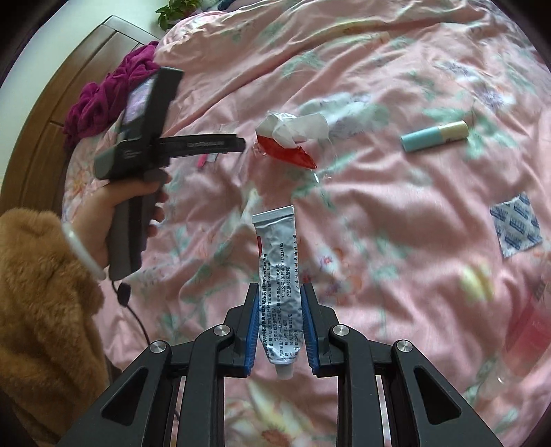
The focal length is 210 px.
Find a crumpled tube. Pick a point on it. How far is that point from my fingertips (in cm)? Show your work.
Where the fingertips would meet: at (280, 294), depth ≈ 12.9 cm
Crumpled tube: at (281, 285), depth ≈ 10.8 cm
Ahead = object depth - fingertip depth = 10.8 - 12.9 = -2.1 cm
Right of the fingertips ≈ 0.0 cm
Down from the fingertips ≈ -1.1 cm
Distance = √(ahead² + right² + down²) = √((-2.1)² + 0.0² + (-1.1)²) = 2.4 cm
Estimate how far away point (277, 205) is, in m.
0.20
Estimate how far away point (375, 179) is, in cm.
16.2
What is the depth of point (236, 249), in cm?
21.3
